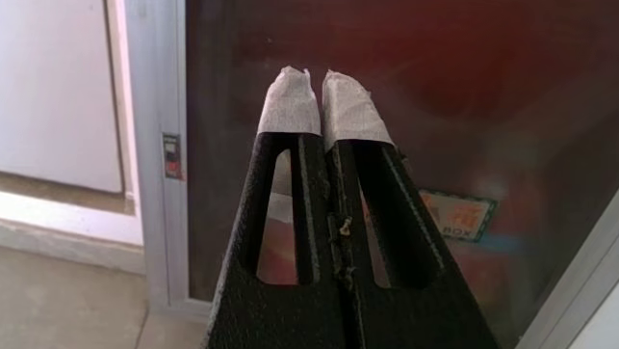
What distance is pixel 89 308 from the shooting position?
134.3 cm

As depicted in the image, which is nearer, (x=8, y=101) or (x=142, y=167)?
(x=142, y=167)

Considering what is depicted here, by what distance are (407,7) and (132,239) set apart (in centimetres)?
88.5

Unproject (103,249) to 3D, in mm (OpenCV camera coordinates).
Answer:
(-458, 164, 1367)

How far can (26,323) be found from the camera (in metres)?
1.294

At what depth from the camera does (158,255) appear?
1037 mm

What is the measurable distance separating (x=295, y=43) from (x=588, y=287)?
22.81 inches

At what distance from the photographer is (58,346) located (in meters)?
1.271

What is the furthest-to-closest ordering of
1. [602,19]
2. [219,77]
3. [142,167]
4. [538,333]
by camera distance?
[538,333], [142,167], [219,77], [602,19]

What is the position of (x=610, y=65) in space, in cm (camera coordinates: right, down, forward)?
(32.3, -11.9, 68.6)

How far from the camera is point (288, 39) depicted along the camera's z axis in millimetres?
714

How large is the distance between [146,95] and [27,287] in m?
0.769

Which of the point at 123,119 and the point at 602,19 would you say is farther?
the point at 123,119

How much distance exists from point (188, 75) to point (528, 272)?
0.571 metres

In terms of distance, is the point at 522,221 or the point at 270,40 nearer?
the point at 270,40

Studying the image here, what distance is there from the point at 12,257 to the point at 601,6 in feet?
4.198

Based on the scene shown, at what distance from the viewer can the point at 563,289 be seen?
3.183 ft

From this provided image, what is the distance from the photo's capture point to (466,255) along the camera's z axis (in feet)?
3.121

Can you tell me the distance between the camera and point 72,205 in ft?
4.201

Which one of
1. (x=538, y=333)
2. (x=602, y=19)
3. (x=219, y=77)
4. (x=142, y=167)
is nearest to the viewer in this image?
(x=602, y=19)

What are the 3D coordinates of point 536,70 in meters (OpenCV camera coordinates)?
(0.250, -0.116, 0.702)

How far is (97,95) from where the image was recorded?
110.4 centimetres

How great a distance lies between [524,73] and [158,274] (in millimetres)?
683
